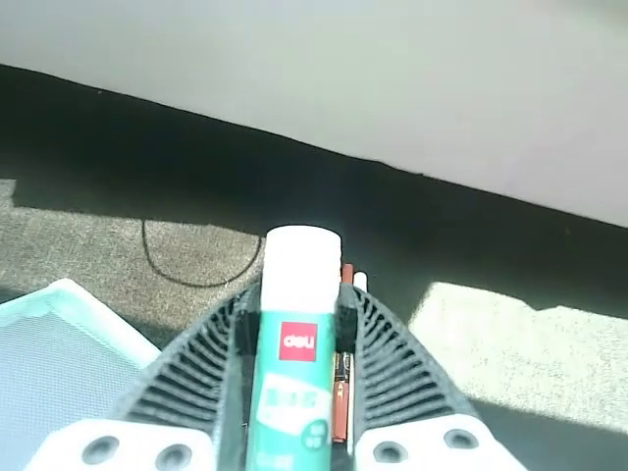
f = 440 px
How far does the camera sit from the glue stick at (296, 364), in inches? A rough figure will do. Depth: 4 inches.
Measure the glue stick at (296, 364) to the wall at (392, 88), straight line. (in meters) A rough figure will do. Straight line: 0.33 meters.
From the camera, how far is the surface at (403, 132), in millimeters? Its depth is about 440 millimeters.
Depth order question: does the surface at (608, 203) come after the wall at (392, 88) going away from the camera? yes
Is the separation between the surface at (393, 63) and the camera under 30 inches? yes
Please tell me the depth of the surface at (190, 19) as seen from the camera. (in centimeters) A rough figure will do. Approximately 36 centimeters.
